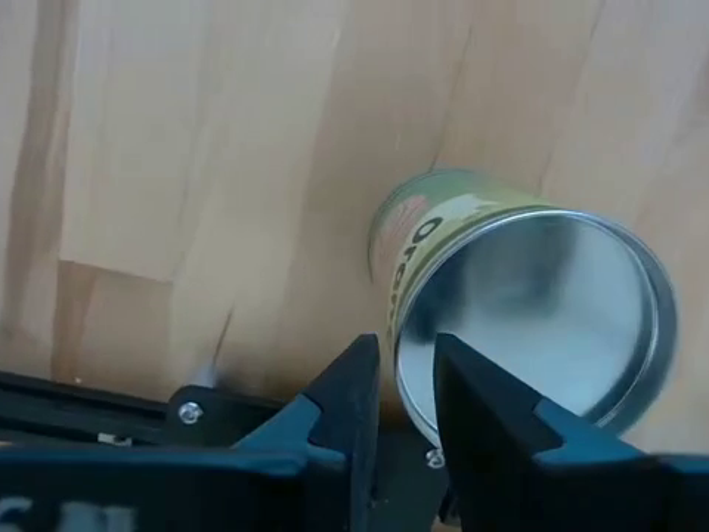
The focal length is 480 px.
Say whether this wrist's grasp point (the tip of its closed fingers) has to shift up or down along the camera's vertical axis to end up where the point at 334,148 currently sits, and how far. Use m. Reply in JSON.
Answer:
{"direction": "up", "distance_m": 0.067}

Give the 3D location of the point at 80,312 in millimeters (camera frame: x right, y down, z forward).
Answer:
(-118, 20, 205)

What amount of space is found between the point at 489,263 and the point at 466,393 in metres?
0.05

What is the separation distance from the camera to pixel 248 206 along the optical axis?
0.20 meters

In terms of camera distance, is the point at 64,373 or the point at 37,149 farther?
the point at 64,373

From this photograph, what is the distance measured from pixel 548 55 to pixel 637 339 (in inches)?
4.72

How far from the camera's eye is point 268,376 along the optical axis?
0.716ft

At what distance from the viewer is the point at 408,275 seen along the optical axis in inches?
4.65

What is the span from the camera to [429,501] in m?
0.21

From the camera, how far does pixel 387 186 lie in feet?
0.65

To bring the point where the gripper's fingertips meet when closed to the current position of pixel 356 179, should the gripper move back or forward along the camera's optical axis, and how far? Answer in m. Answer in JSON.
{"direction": "forward", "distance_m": 0.086}

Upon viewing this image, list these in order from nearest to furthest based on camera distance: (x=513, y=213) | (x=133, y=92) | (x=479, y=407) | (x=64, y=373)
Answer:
1. (x=479, y=407)
2. (x=513, y=213)
3. (x=133, y=92)
4. (x=64, y=373)

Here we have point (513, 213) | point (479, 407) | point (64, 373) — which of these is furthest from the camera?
point (64, 373)

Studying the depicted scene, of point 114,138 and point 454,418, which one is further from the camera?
point 114,138

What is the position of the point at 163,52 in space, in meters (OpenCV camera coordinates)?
(-0.071, -0.079, 0.178)

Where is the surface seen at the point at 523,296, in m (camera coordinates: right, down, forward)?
(0.042, 0.008, 0.119)

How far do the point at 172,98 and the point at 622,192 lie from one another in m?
0.19

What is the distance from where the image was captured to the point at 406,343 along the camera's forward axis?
111 mm

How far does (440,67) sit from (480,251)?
0.330 ft

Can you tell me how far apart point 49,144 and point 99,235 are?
3.9 cm

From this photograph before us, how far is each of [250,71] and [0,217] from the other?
117 millimetres

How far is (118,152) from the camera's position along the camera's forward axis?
0.615ft

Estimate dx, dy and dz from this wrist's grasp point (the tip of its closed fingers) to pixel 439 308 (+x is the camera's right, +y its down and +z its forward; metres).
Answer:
(0.010, -0.010, 0.008)

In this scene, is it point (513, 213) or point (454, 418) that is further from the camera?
point (513, 213)

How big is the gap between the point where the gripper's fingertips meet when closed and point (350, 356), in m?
0.02

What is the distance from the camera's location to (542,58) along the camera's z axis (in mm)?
186

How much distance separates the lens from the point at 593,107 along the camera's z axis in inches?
7.54
